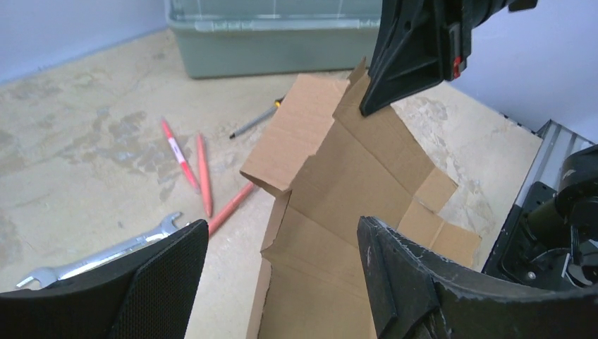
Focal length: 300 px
Compared with the jaws, the cardboard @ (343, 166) is off to the right.
The camera is separated from the cardboard by 291 mm.
The screwdriver @ (245, 127) lies to the gripper's left.
Straight-line range from the fingertips to the wrench: 324 mm.
Along where the gripper points, the separation between its tips and the screwdriver @ (245, 127) is 292 mm.
